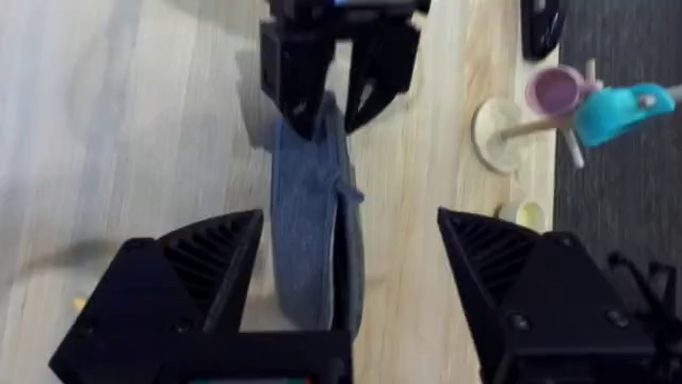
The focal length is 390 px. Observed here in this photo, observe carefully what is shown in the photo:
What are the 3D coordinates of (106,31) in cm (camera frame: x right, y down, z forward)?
(-20.4, -13.2, 33.1)

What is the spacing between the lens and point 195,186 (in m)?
0.35

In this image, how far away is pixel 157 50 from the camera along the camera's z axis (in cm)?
34.8

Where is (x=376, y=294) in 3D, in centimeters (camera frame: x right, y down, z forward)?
(3.4, 11.9, 42.7)

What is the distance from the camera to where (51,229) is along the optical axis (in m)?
0.31

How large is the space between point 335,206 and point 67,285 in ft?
0.73

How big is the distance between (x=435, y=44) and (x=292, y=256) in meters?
0.32

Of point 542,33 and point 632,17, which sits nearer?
point 542,33

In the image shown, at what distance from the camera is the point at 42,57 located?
31.1 centimetres

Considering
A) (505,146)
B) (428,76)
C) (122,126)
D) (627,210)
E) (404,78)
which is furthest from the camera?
(627,210)

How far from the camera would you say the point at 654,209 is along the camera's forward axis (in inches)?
88.16

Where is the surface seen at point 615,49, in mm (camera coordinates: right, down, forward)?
(1511, -768, 2181)

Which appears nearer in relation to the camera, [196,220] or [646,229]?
[196,220]

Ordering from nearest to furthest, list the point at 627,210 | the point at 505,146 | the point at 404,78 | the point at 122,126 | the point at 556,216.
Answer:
the point at 404,78
the point at 122,126
the point at 505,146
the point at 556,216
the point at 627,210

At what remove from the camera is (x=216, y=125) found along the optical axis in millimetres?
365

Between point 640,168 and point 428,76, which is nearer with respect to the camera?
point 428,76

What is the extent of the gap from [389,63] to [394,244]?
22.3 centimetres

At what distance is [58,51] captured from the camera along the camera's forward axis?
0.32 m

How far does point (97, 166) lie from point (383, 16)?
25.8 centimetres

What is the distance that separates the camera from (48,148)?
309 millimetres

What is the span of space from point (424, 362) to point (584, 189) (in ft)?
6.28

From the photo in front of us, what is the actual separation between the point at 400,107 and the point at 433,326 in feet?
0.85

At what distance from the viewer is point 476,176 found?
0.50m
